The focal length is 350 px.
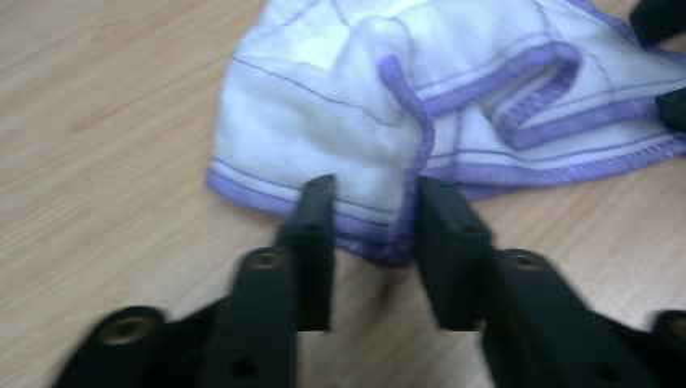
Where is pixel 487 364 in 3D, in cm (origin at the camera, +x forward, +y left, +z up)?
(7.1, -2.9, -3.4)

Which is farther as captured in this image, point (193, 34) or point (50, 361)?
point (193, 34)

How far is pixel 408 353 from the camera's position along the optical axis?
108mm

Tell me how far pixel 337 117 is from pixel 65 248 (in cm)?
11.8

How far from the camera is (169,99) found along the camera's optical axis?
0.544 ft

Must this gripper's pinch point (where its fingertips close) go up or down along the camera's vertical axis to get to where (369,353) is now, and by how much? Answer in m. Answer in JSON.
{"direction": "down", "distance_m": 0.042}

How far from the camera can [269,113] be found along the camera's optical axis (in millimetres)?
124

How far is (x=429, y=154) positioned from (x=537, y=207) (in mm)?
51

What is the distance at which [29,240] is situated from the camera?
0.139 m

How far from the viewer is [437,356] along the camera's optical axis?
106mm

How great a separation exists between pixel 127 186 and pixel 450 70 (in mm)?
134

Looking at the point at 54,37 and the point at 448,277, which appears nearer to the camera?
the point at 448,277

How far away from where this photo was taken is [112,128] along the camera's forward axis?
161 millimetres

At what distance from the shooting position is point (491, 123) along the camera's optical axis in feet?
0.351

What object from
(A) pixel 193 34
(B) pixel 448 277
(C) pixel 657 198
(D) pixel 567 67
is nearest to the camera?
(B) pixel 448 277

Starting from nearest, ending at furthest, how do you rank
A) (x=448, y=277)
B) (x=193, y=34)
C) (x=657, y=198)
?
(x=448, y=277) < (x=657, y=198) < (x=193, y=34)

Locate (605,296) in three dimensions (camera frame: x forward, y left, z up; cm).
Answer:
(10.9, -8.2, -3.2)

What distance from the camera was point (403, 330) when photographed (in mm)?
111

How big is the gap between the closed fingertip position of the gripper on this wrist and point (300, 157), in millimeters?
31

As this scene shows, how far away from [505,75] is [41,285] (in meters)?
0.176

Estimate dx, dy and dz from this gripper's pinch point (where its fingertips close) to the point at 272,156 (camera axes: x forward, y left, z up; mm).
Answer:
(4, 33, 20)

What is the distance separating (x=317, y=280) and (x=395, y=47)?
0.261ft

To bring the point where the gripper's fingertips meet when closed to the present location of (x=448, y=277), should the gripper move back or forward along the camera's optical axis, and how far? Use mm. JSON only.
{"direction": "back", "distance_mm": 38}

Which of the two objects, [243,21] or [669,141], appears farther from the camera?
[243,21]

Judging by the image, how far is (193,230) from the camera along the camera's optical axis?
134 mm

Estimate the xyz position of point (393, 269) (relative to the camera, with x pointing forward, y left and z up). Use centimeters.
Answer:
(11.7, -1.7, -2.5)

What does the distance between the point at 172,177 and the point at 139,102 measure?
50 mm
